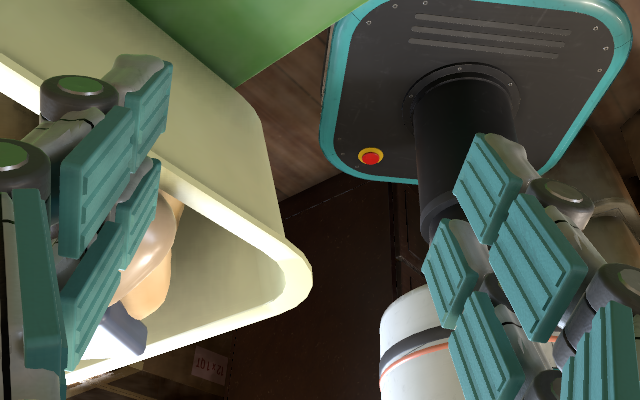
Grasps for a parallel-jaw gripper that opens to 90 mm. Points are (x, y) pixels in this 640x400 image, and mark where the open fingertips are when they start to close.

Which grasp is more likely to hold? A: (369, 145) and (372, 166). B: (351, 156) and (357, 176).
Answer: A

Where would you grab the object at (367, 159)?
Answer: [[355, 155], [385, 156]]

